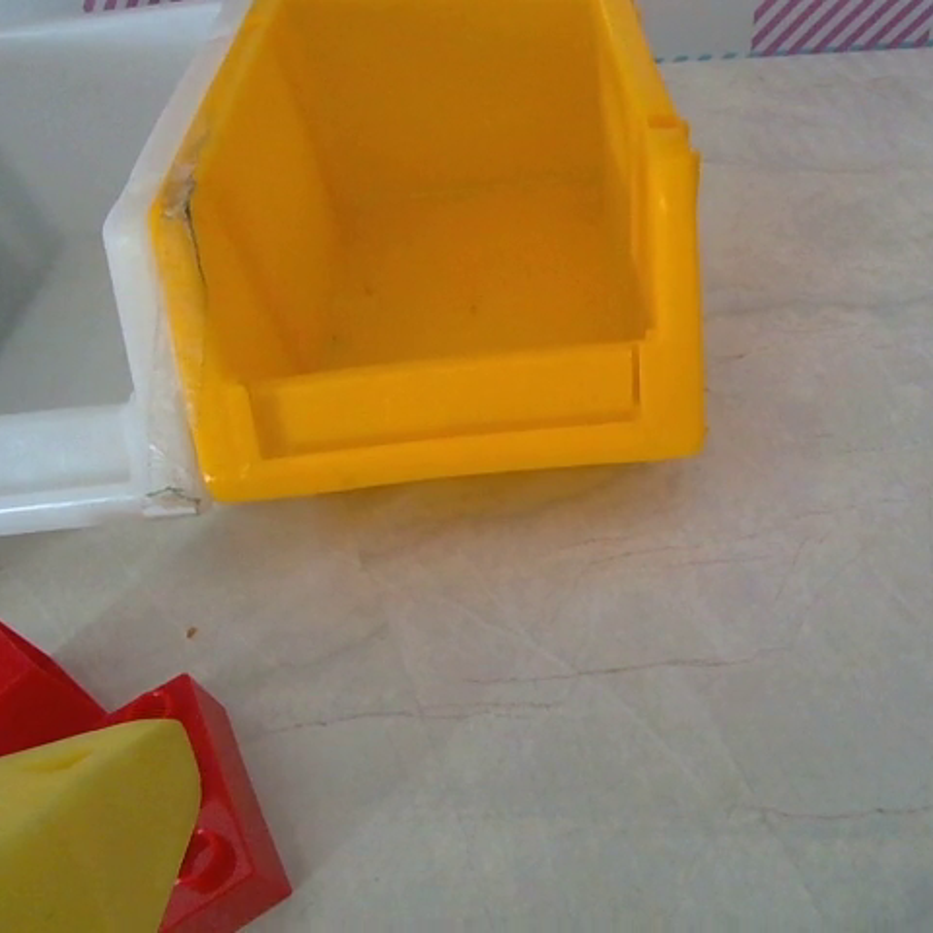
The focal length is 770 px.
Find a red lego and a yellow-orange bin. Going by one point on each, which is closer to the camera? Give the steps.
Red lego: at (16, 700), depth ≈ 15.3 cm
Yellow-orange bin: at (422, 222), depth ≈ 29.1 cm
Depths: 15.3 < 29.1
Closer to the camera: red lego
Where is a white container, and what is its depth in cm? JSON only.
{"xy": [69, 432], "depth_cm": 18.1}
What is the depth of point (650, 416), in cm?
17.9
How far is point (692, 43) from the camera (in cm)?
39.1
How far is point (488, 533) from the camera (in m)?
0.202
